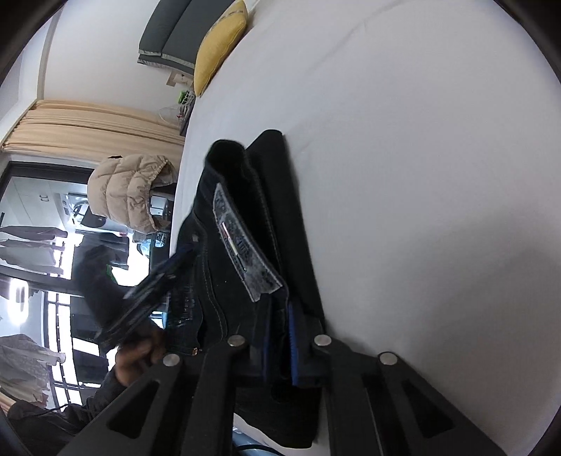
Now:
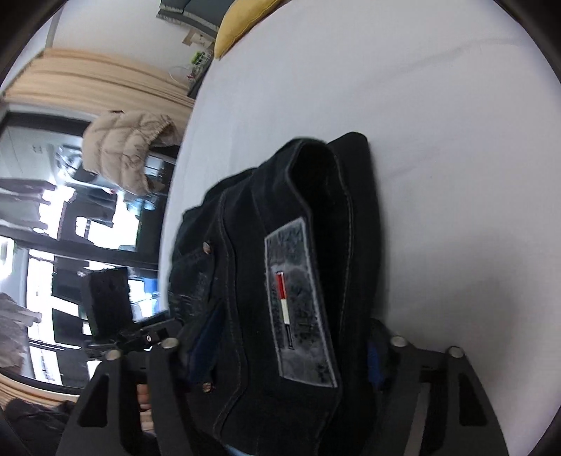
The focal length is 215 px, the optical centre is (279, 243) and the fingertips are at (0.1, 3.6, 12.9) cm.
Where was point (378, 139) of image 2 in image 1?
[292, 130]
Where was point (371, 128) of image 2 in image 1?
[288, 122]
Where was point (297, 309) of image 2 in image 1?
[236, 239]
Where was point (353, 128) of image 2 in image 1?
[271, 127]
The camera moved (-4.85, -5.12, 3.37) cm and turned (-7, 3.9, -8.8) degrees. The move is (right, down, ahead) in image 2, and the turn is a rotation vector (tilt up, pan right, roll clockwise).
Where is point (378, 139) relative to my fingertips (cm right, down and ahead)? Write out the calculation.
Match in image 1: (292, 130)
Lens distortion: too large to triangulate
Estimated depth ≈ 12.7 cm
Right of the camera ≈ 6.9 cm
Down from the camera ≈ -7.3 cm
Offset = (right, down, depth) - fingertips = (6.9, -7.3, 12.7) - (0.1, 3.6, 12.9) = (6.8, -10.9, -0.2) cm
Between the fingers? no
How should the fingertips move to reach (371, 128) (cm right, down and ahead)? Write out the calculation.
Match in image 1: (288, 122)
Lens distortion: too large to triangulate
Estimated depth ≈ 13.2 cm
Right of the camera ≈ 6.7 cm
Down from the camera ≈ -8.5 cm
Offset = (right, down, depth) - fingertips = (6.7, -8.5, 13.2) - (0.1, 3.6, 12.9) = (6.6, -12.1, 0.3) cm
Between the fingers? no
